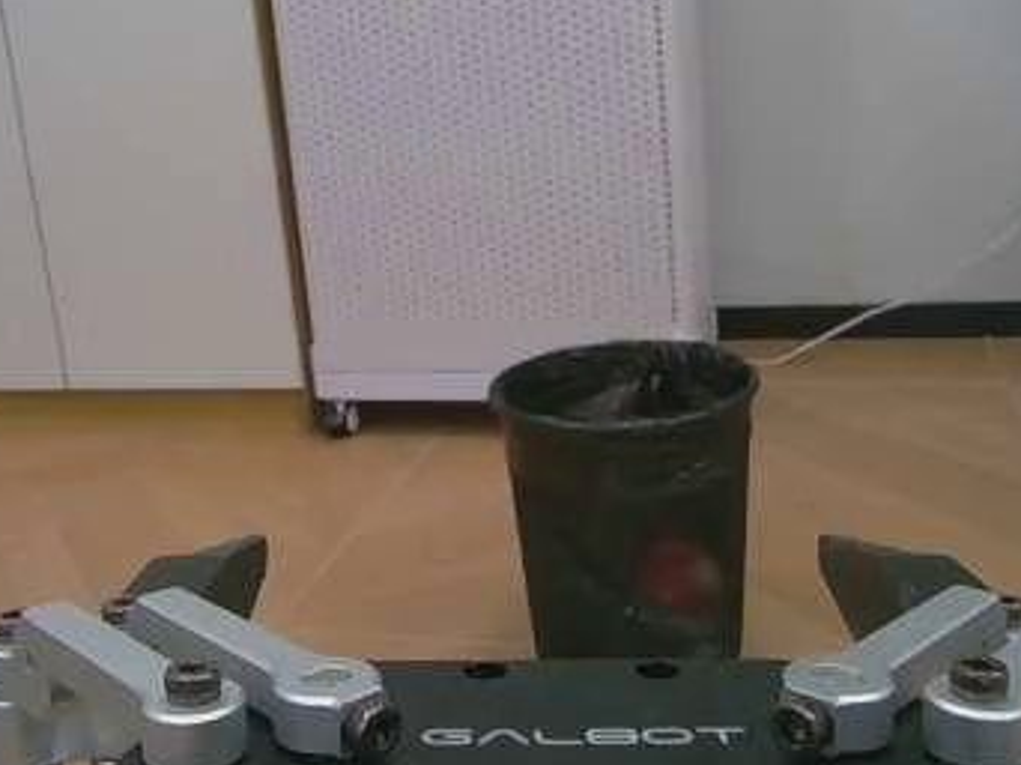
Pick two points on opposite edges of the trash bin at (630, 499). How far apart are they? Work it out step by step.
Real span ≈ 19.3 cm
Edge pixels: (514, 499), (744, 499)
Apparent span = 744 - 514 = 230 px
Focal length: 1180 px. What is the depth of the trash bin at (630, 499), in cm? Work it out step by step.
Distance from the camera = focal length · real span / apparent span = 1180 · 19.3 / 230 = 99.0 cm
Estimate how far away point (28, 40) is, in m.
1.701
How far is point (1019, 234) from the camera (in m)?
1.882
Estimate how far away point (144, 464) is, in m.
1.686
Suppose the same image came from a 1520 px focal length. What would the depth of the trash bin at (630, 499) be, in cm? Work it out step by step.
Distance from the camera = focal length · real span / apparent span = 1520 · 19.3 / 230 = 127.5 cm
